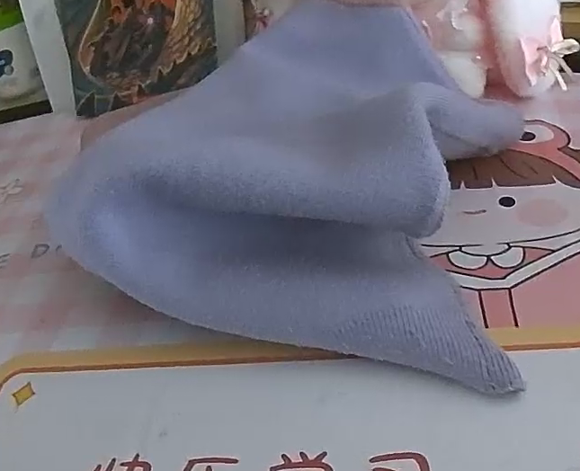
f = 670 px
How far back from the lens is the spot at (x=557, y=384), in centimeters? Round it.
25 cm
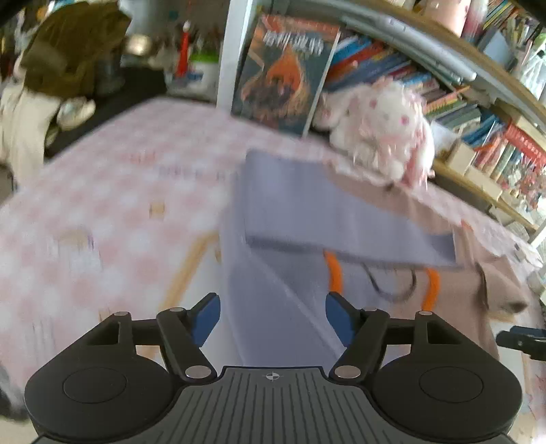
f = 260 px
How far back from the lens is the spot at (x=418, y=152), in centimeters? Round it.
39 cm
